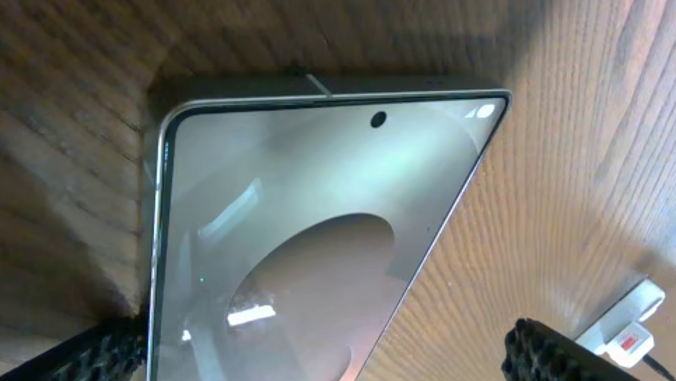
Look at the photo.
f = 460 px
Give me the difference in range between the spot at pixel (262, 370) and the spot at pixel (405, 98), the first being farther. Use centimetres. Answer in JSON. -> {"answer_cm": 4.1}
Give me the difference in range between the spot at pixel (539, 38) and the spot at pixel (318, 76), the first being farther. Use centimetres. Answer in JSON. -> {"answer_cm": 3.0}
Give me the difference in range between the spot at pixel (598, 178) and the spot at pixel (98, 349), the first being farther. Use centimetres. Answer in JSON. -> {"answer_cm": 11.5}
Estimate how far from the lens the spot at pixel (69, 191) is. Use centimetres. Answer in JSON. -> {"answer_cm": 6.7}
